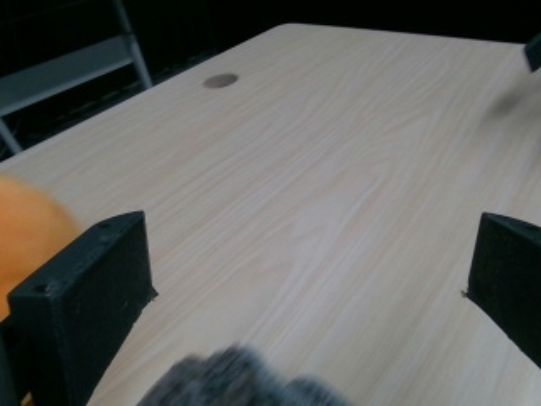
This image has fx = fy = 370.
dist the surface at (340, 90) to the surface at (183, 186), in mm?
Roughly 226 millimetres
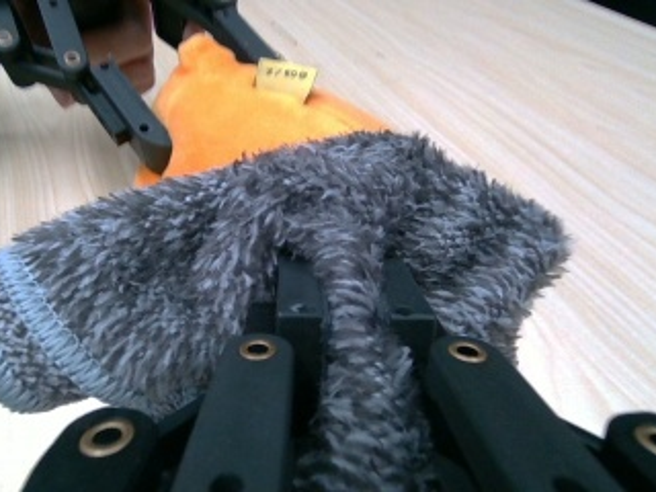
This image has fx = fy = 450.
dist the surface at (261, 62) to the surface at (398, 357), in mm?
Roughly 111 millimetres
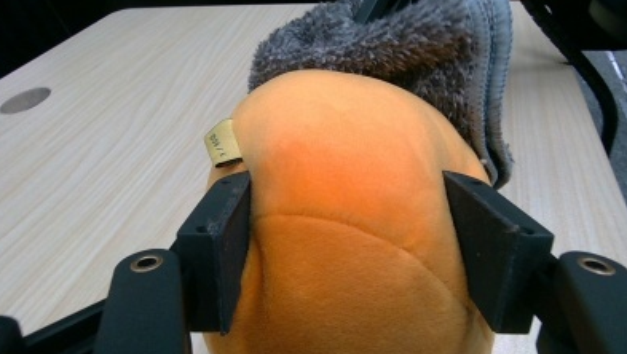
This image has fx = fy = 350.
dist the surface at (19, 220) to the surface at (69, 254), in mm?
Roughly 62 millimetres
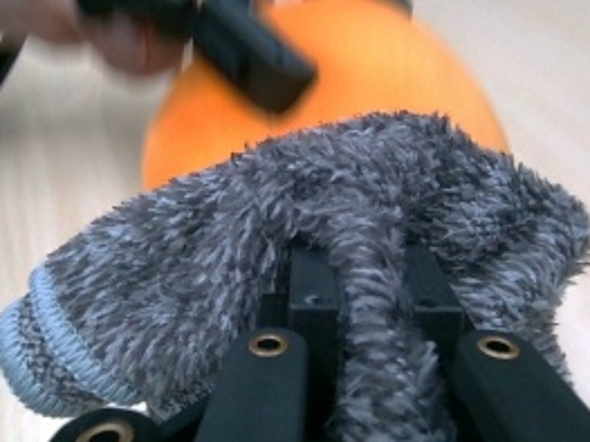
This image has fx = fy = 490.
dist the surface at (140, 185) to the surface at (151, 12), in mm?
Roughly 142 millimetres
